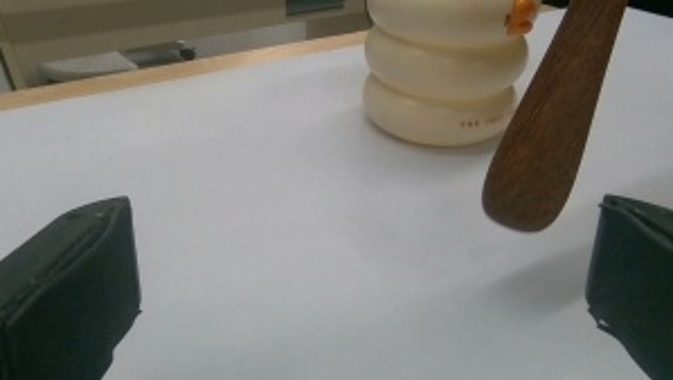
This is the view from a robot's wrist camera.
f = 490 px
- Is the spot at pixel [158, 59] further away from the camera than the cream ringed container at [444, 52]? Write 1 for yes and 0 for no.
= 1
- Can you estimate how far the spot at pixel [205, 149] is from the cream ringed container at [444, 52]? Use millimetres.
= 157
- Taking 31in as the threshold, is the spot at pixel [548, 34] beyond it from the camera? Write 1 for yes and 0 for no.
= 0
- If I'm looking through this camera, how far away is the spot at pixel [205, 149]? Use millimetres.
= 310
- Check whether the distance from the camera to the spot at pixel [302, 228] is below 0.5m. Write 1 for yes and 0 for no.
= 1
